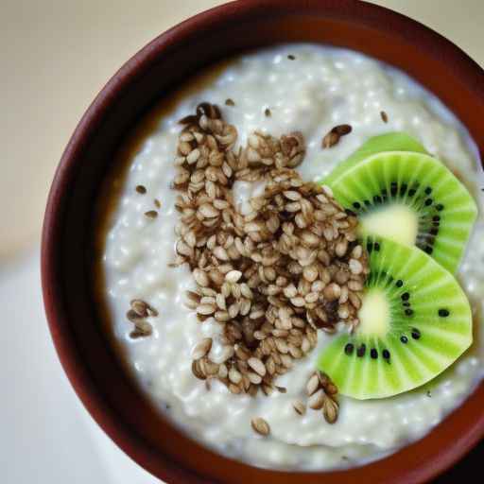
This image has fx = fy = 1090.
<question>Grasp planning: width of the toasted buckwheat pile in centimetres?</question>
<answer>4.9</answer>
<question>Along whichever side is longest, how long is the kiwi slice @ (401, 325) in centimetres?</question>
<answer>4.3</answer>
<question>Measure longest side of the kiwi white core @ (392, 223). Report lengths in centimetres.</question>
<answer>1.6</answer>
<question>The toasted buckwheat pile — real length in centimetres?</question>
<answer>7.9</answer>
